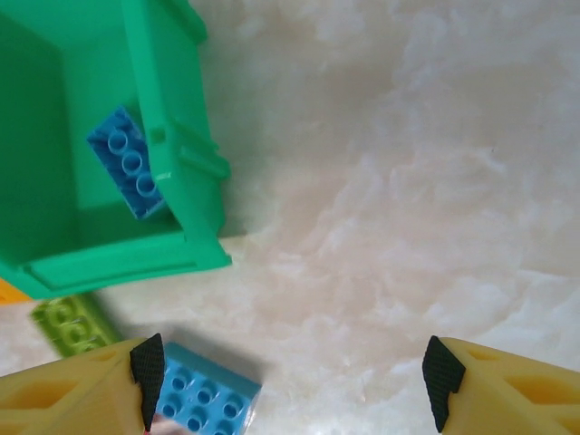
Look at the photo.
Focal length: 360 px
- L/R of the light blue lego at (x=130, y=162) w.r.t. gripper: Left
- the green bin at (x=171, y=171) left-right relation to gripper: Left
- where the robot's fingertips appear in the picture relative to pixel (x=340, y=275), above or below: Below
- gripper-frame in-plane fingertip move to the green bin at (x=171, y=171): 4.7 cm to the left and 2.9 cm up
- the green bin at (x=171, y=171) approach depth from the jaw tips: 6.7 cm
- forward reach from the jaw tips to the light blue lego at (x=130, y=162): 13.1 cm
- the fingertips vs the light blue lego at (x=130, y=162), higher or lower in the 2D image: Lower
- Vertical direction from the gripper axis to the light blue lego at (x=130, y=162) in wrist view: Up
